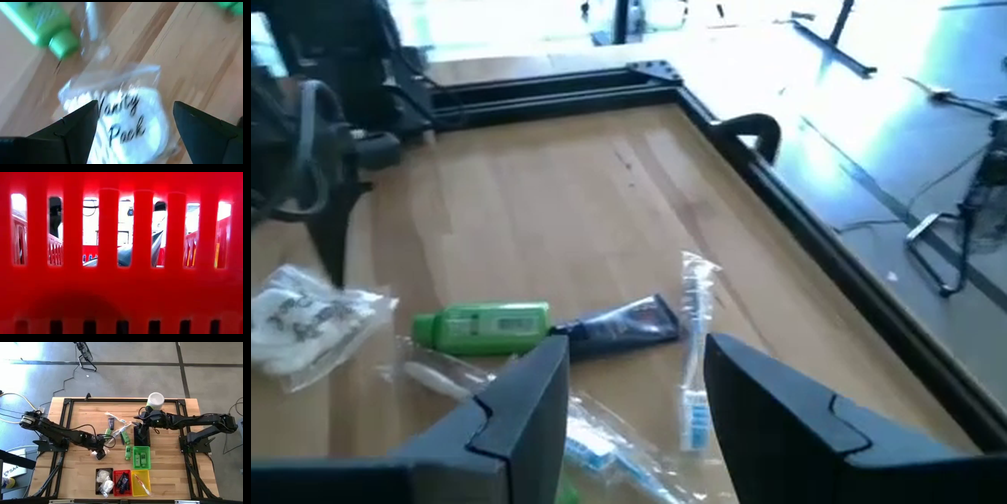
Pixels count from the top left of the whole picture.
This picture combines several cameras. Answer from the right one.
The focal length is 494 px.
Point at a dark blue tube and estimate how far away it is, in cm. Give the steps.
Pixel: (626, 324)
Opposite edges: (609, 311), (622, 352)
Span in pixels = √((622 − 609)² + (352 − 311)²) = 43 px
True span ≈ 3.1 cm
Depth = focal length × true span ÷ span in pixels = 494 × 3.1 ÷ 43 = 35.6 cm
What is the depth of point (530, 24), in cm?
279.9
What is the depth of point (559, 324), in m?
0.348
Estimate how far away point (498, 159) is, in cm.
52.6
